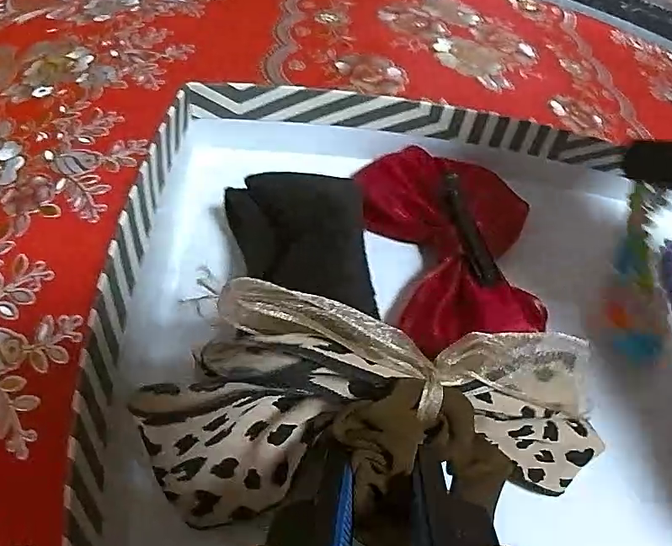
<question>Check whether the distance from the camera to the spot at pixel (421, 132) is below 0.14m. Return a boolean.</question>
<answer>False</answer>
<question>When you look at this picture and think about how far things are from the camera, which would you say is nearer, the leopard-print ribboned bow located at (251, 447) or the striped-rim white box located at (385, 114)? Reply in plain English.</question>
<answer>The leopard-print ribboned bow is closer to the camera.</answer>
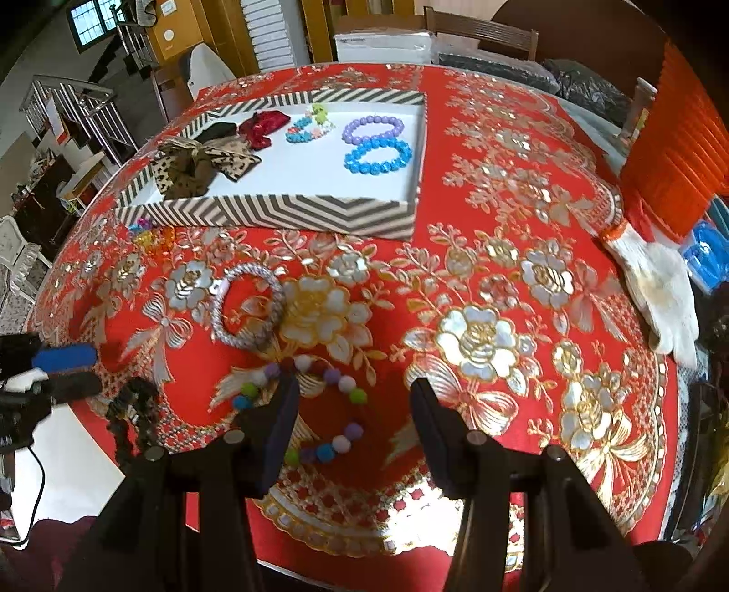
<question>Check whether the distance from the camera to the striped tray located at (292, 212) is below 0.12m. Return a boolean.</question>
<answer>False</answer>
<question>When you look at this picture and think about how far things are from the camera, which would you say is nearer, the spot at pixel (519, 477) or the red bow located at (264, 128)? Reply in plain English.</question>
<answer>The spot at pixel (519, 477) is closer to the camera.</answer>
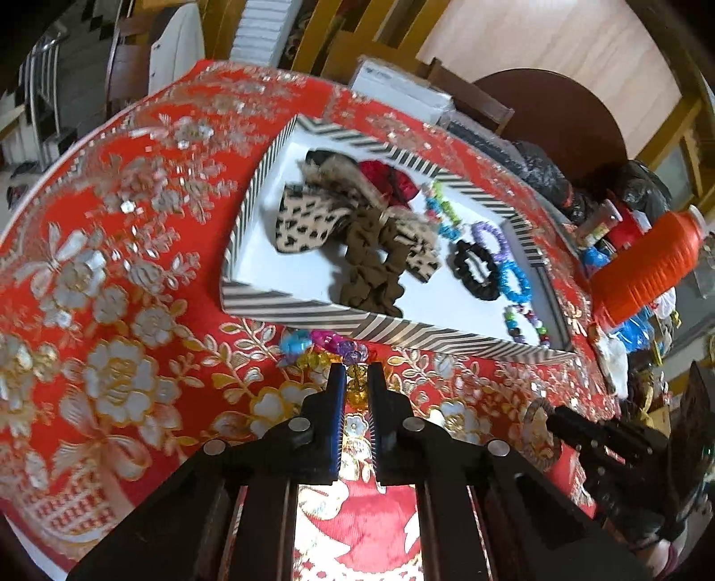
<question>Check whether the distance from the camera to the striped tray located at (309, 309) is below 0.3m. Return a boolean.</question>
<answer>True</answer>
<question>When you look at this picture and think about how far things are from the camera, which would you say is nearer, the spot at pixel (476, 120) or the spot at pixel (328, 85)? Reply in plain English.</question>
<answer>The spot at pixel (328, 85) is closer to the camera.</answer>
